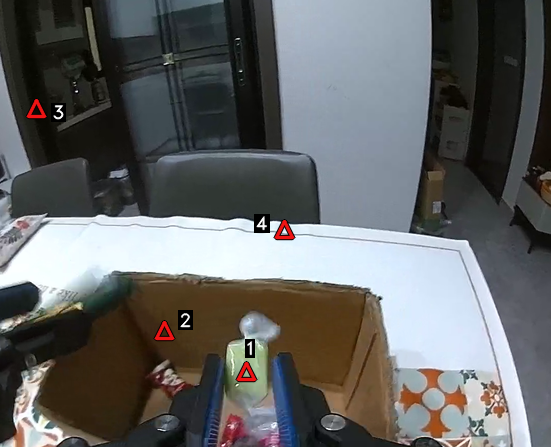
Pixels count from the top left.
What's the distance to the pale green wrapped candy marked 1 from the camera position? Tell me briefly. 105mm or so.
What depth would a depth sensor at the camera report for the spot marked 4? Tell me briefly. Roughly 589mm from the viewpoint.
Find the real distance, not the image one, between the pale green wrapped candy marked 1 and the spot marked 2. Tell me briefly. Somewhere around 216mm.
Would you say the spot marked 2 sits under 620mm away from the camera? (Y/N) Y.
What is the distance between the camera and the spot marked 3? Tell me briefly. Around 1478mm.
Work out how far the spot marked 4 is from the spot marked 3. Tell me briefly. It's about 1896mm.
